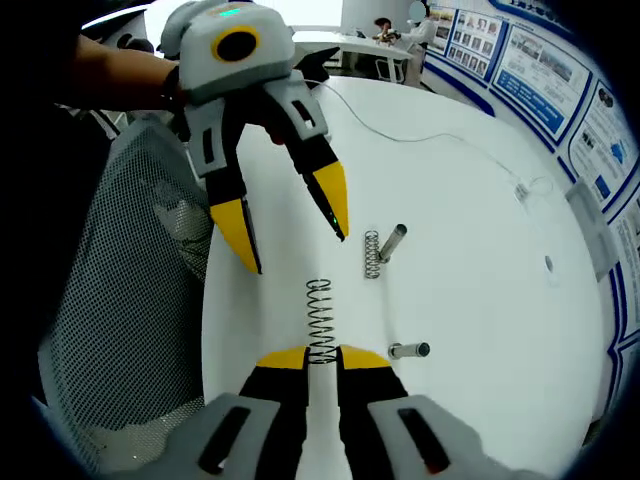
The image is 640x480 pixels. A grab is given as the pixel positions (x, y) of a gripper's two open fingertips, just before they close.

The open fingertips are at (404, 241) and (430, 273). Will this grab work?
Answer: No

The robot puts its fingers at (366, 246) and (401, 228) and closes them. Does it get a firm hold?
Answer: Yes

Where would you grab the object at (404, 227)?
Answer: [[377, 224], [399, 269]]

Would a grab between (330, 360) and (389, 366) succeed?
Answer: No

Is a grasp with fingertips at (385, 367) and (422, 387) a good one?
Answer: No

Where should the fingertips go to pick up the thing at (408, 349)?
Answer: [[385, 331], [427, 368]]

